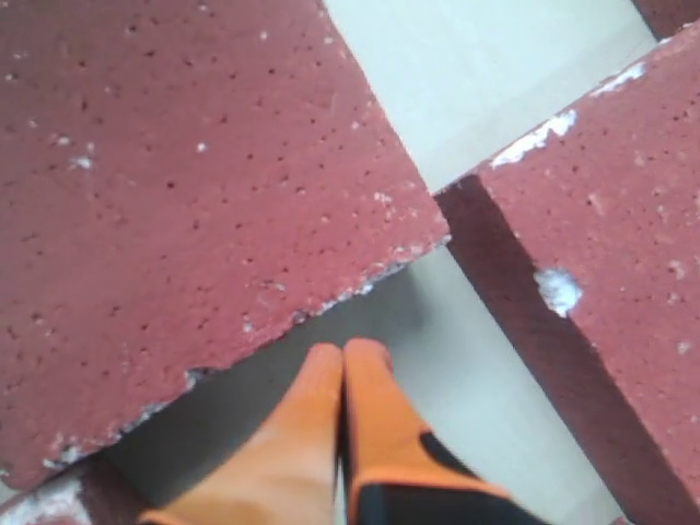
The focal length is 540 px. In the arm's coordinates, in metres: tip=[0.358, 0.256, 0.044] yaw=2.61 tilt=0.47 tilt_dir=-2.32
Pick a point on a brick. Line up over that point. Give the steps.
Brick: at (210, 181)
Going straight down, the gripper lands at: (337, 372)
Gap right in the image ~ -0.032 m
Gap up in the image ~ 0.047 m
Image right, in the arm's axes = (cos(yaw), sin(yaw)) = (cos(2.61), sin(2.61)) = (-0.862, 0.507)
Image up, in the arm's axes = (-sin(yaw), cos(yaw)) = (-0.507, -0.862)
Move = gap right * image right + gap up * image up = -0.032 * (-0.862, 0.507) + 0.047 * (-0.507, -0.862) = (0.004, -0.057) m
Target = tip + move = (0.358, 0.256) + (0.004, -0.057) = (0.362, 0.199) m
Distance to move = sqrt(0.004**2 + (-0.057)**2) = 0.057 m
Already lined up (within 0.02 m)? 0.057 >= 0.02, so no
